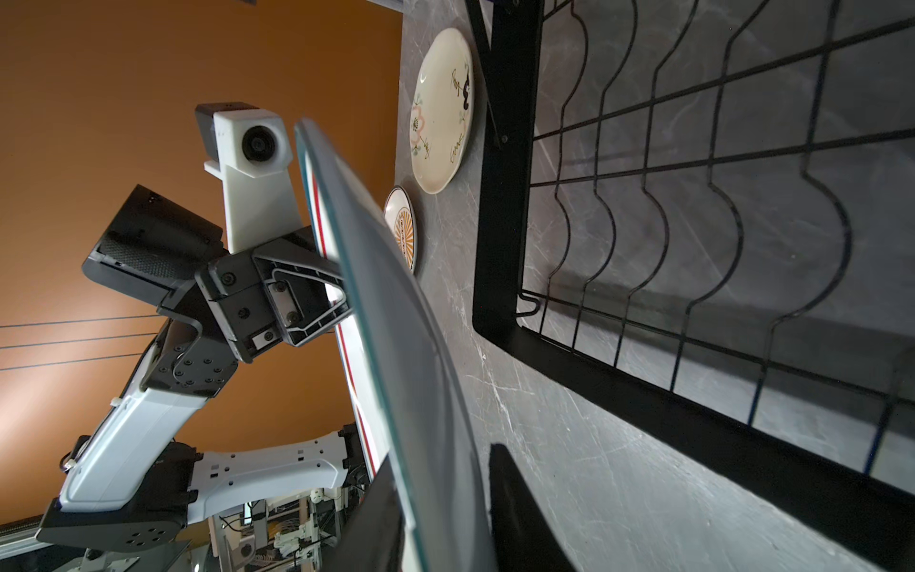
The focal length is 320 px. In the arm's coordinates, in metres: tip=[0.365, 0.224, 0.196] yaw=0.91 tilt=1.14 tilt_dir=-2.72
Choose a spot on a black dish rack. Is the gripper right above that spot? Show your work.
Black dish rack: pixel (821, 481)
Where the gripper would land: (737, 375)
Error right in the picture ≈ 0.040 m
Error up in the picture ≈ -0.024 m
Picture right, in the arm's axes = (cos(yaw), sin(yaw)) = (cos(0.91), sin(0.91)) = (0.614, 0.790)
Picture up, in the arm's axes = (-sin(yaw), cos(yaw)) = (-0.790, 0.614)
Move = error right × picture right + error up × picture up = 0.040 × (0.614, 0.790) + (-0.024) × (-0.790, 0.614) = (0.044, 0.017) m
New position = tip + move = (0.365, 0.224) + (0.044, 0.017) = (0.409, 0.241) m
Length of the move = √(0.044² + 0.017²) = 0.047 m
Lined up (within 0.02 m)? 0.047 ≥ 0.02, so no
